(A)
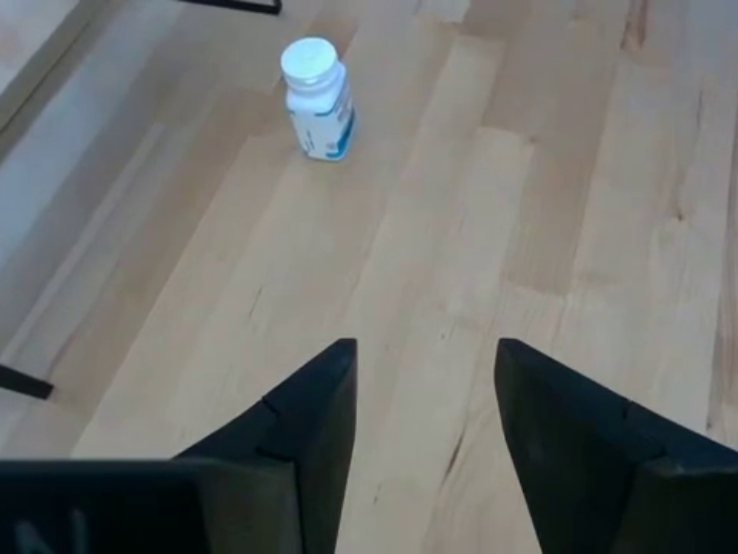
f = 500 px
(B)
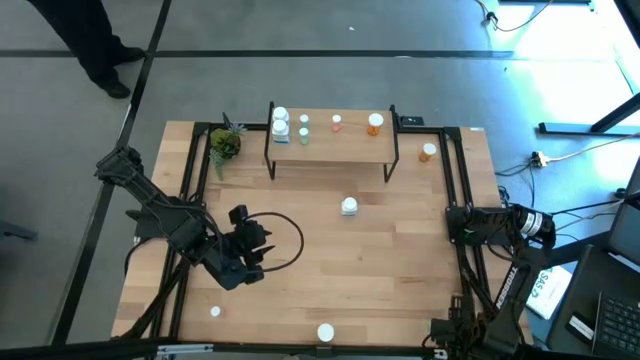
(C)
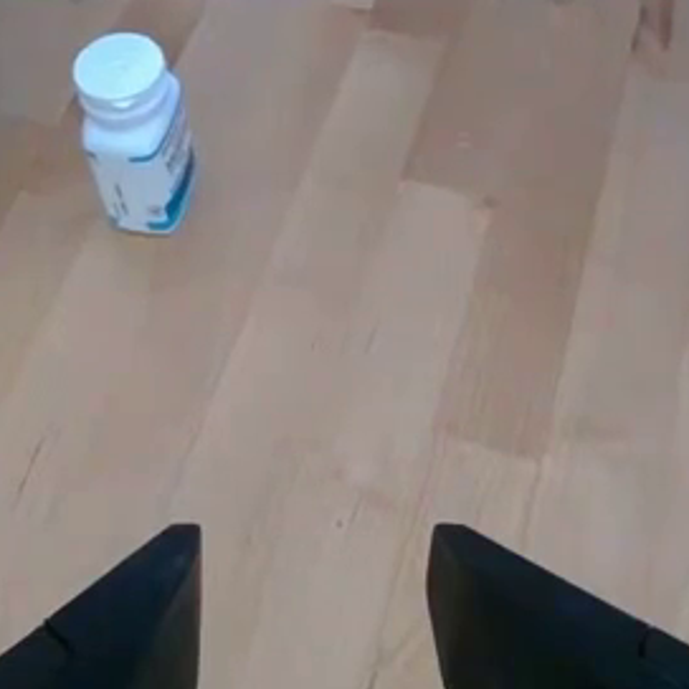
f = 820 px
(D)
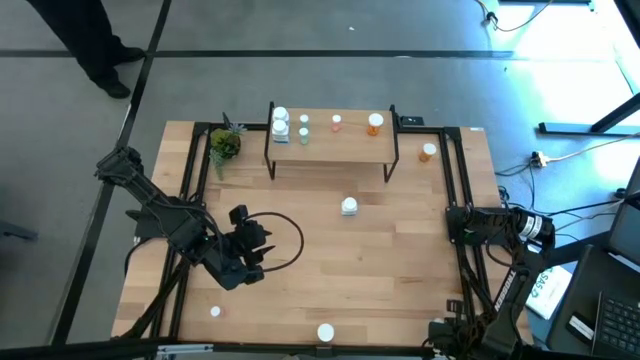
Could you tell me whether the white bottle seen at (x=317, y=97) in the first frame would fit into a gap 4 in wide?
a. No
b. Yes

b

